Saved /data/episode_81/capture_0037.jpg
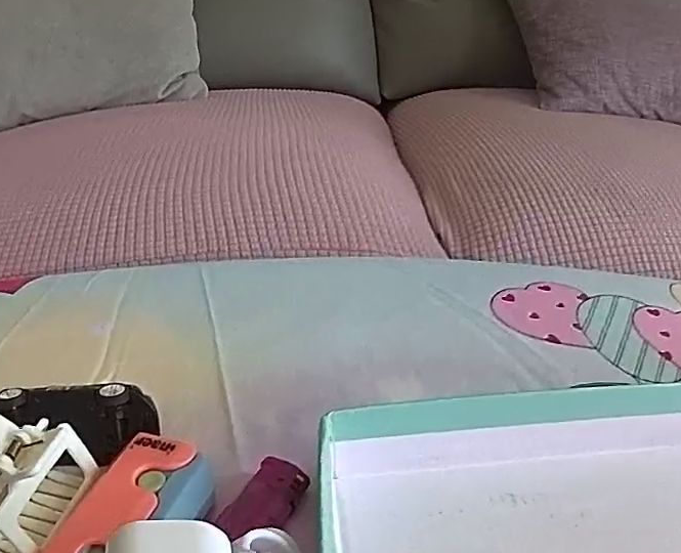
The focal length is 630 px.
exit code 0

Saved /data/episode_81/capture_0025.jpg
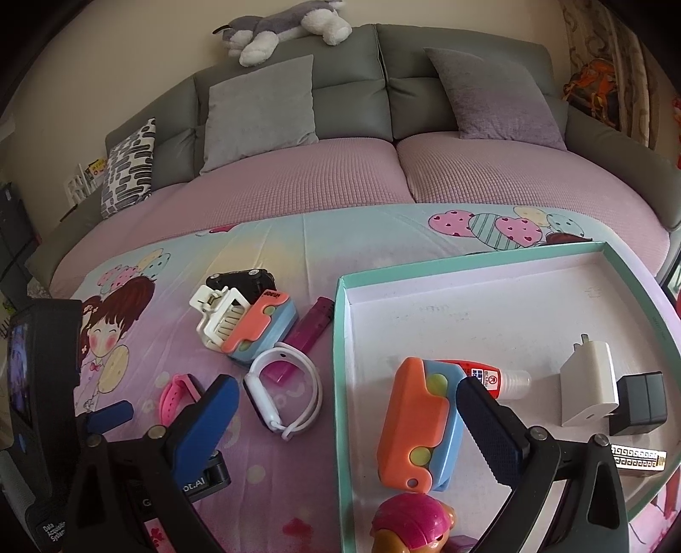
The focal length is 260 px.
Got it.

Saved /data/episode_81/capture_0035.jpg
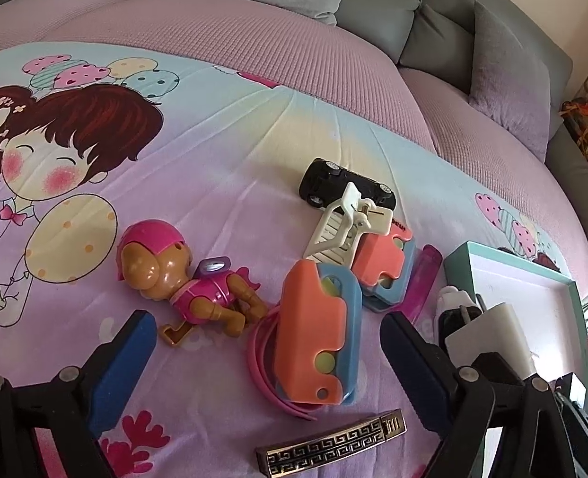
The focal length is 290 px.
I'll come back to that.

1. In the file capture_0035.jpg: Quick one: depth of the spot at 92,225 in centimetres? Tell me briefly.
14.5 cm from the camera.
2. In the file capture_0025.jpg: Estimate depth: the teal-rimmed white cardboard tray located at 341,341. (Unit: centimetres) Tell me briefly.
16.2 cm or so.
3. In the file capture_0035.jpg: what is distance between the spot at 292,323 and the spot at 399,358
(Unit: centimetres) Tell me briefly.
~5.2 cm
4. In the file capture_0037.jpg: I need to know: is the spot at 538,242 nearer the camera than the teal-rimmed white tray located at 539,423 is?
No
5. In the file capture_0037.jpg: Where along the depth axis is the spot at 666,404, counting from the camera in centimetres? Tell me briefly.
Depth: 22.8 cm.
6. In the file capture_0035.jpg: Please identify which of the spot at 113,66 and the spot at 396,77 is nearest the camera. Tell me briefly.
The spot at 113,66.
